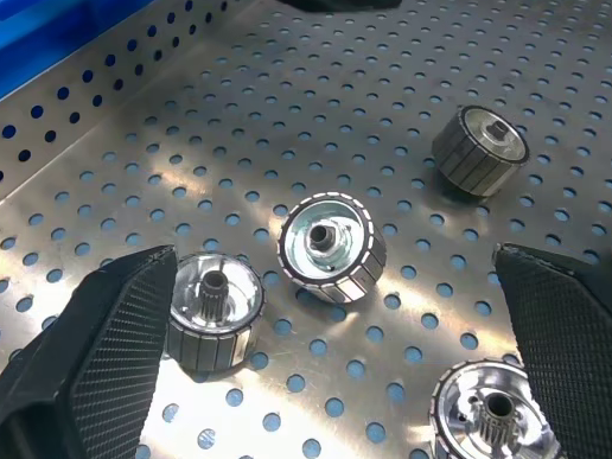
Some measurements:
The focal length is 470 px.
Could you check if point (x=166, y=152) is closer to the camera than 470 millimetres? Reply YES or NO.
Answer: YES.
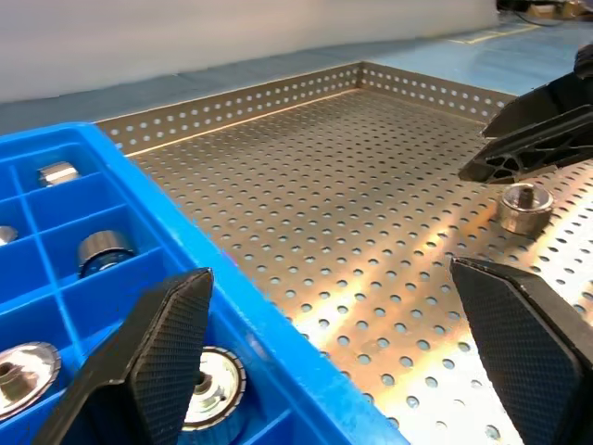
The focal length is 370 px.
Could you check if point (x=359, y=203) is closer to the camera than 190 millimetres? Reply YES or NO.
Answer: NO.
